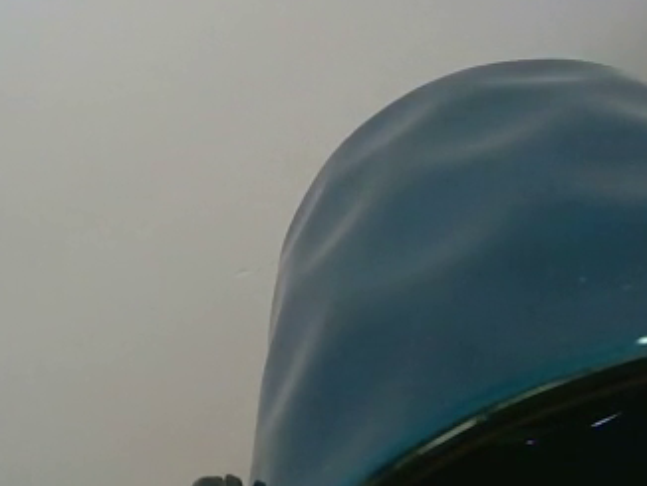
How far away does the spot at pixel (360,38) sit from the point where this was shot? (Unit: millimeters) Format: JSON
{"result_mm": 478}
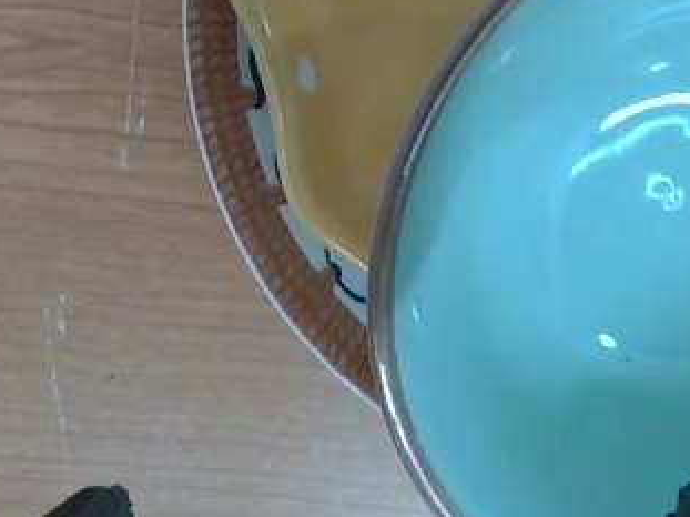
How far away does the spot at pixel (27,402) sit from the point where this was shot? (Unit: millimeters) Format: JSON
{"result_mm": 233}
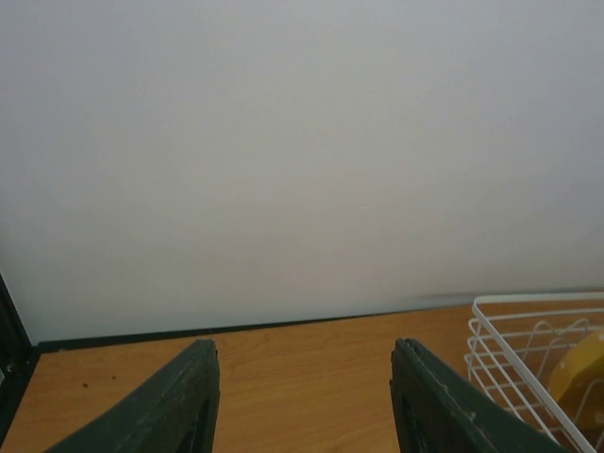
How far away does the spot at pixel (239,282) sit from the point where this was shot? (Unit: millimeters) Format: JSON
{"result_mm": 521}
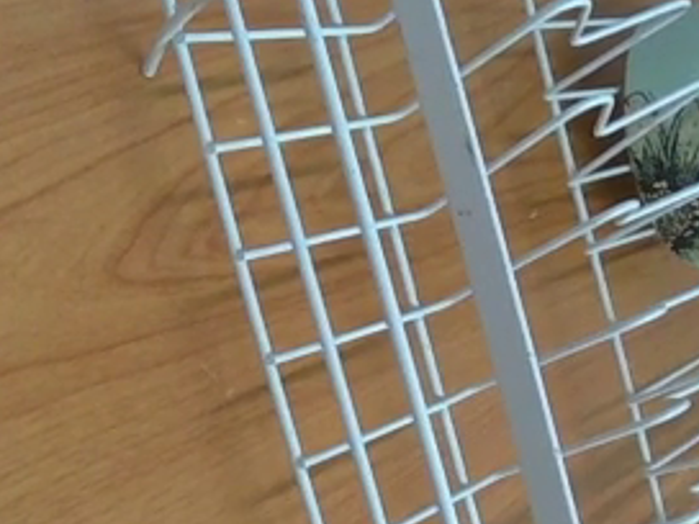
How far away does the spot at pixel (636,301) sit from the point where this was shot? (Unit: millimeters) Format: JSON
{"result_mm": 458}
